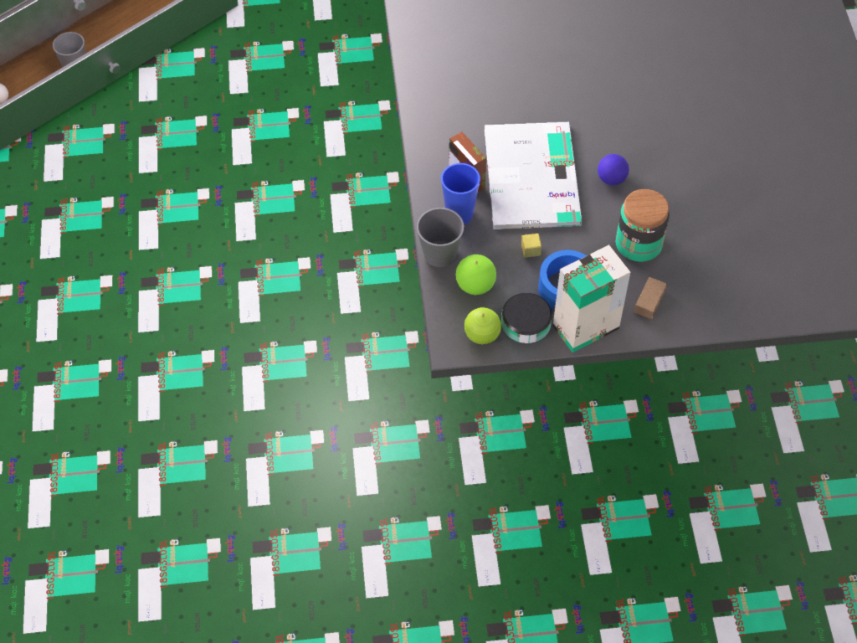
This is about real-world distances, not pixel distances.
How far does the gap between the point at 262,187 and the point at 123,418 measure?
2.317ft

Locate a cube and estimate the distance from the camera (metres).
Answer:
(531,245), 2.509 metres

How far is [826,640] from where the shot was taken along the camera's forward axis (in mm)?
2940

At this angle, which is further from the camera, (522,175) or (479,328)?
(522,175)

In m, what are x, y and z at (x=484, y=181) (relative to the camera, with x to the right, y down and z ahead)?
(0.102, -0.253, 2.595)

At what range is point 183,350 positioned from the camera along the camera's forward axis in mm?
3318

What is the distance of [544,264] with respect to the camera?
97.07 inches

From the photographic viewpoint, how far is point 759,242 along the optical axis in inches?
100.28

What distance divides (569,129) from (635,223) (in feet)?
1.03

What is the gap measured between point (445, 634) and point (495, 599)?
0.13m

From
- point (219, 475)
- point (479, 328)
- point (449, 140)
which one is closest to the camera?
point (479, 328)

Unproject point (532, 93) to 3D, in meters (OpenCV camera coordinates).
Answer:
(0.199, -0.435, 2.735)

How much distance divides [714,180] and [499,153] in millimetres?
396

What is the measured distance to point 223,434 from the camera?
320.1 cm

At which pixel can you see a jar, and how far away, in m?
(642, 225), 2.436 m

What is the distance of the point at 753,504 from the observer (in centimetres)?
310.4

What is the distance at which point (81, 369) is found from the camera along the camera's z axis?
329.2 cm

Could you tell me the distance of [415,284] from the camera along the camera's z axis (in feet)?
11.20

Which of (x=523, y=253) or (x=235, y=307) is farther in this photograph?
(x=235, y=307)
